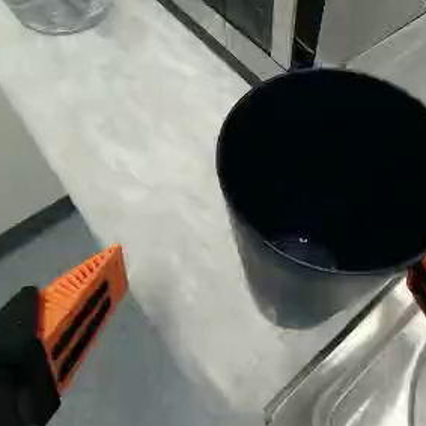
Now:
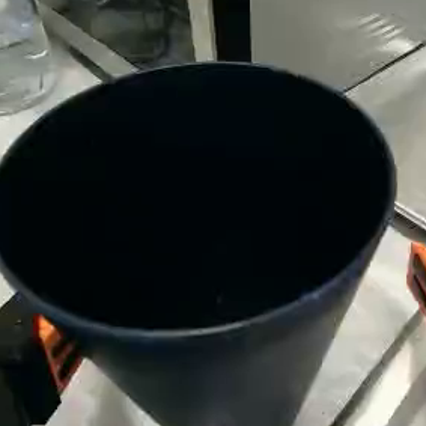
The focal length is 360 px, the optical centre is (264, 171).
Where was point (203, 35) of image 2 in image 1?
out of view
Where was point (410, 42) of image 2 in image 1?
out of view
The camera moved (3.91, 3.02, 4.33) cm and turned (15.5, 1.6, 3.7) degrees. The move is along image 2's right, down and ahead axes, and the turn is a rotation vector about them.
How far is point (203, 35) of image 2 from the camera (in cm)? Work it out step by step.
In image 1: out of view, so can't triangulate
Depth by eye ≈ 21.8 cm
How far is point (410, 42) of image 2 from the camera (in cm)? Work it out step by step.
In image 1: out of view, so can't triangulate
Depth by eye ≈ 41.1 cm
